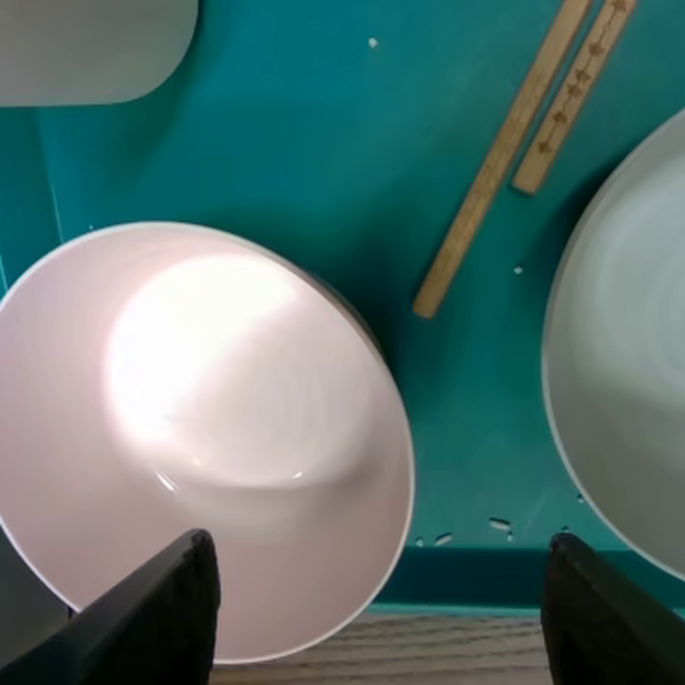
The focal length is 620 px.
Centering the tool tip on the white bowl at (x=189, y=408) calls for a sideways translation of 0.062 m left.
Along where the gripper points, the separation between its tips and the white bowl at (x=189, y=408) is 0.102 m.
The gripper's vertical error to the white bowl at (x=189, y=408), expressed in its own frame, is 0.033 m down.
